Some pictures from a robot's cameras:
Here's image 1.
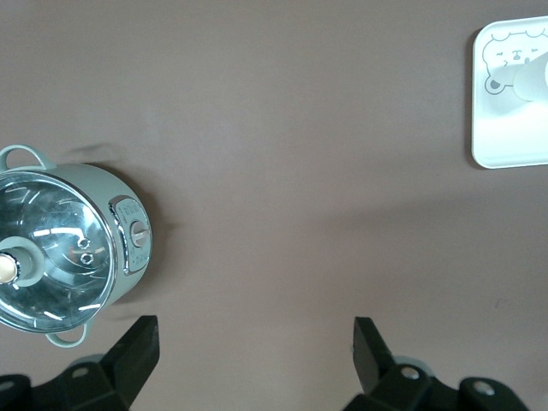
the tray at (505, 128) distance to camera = 0.53 m
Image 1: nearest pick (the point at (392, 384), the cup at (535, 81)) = the point at (392, 384)
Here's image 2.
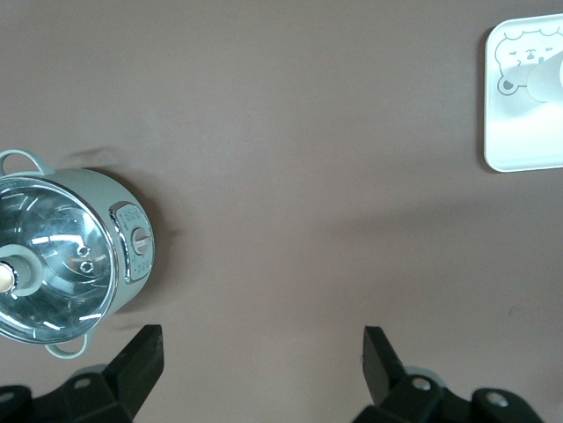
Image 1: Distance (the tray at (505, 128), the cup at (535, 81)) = 0.08 m
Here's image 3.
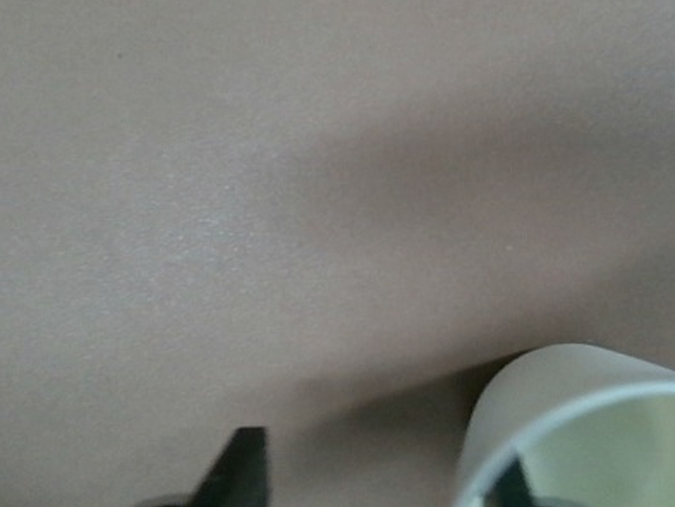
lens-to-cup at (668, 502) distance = 0.18 m
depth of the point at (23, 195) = 0.20 m
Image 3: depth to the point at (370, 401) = 0.20 m
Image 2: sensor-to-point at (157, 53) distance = 0.54 m
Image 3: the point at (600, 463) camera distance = 0.19 m
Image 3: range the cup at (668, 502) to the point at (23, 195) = 0.20 m
